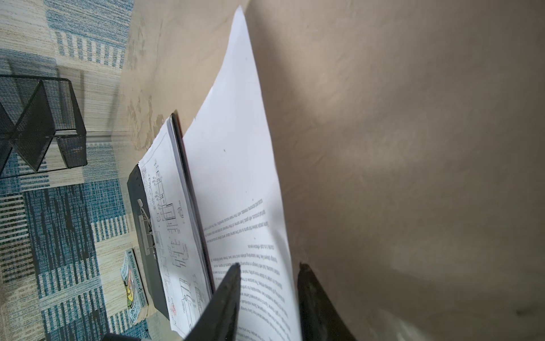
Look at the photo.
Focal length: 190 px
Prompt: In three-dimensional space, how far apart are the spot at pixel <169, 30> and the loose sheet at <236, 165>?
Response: 7.1 inches

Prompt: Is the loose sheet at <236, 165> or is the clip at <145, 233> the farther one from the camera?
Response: the clip

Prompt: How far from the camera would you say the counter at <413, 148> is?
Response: 2.9 inches

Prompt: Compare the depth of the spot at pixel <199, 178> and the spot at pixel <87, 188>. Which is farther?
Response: the spot at pixel <87, 188>

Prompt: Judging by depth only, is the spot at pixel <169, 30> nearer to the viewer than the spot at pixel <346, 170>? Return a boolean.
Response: false

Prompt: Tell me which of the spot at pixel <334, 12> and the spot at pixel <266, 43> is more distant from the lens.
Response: the spot at pixel <266, 43>

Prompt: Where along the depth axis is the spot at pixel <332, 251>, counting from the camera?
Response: 4.1 inches

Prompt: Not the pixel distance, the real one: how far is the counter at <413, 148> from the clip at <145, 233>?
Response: 19.8 inches

